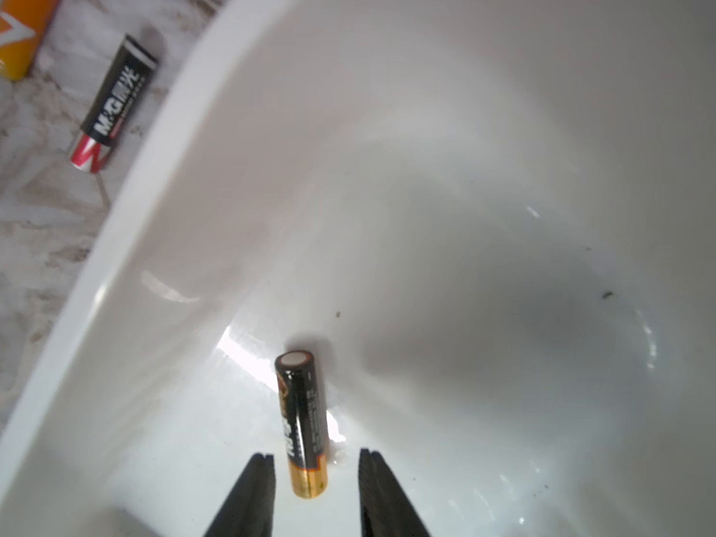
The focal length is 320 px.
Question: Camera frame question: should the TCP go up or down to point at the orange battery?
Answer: Up

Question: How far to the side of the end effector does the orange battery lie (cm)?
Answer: 9.3 cm left

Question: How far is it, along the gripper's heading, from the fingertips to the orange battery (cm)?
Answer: 5.8 cm

